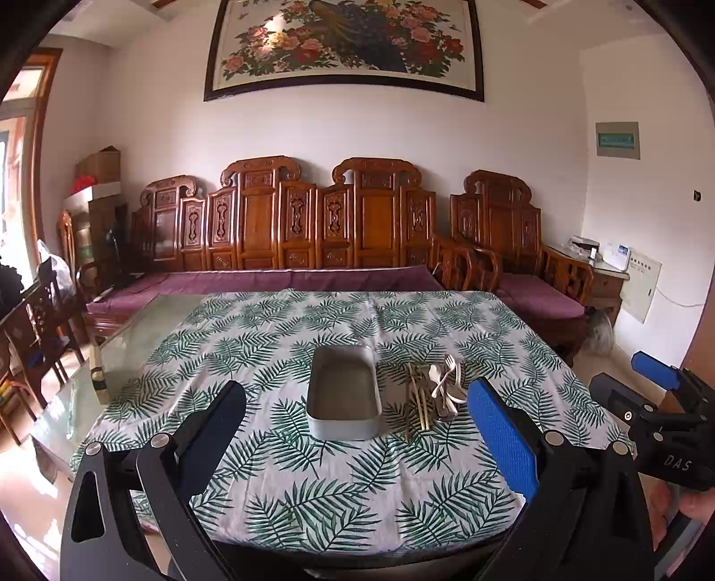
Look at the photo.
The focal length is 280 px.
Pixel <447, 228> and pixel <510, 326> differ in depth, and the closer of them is pixel <510, 326>.
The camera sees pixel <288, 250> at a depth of 1.56 metres.
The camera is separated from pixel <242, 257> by 1.56 metres.
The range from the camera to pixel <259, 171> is 1.44 metres.
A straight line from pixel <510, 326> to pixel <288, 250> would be 1.25 metres long.
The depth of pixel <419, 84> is 1.26 metres.
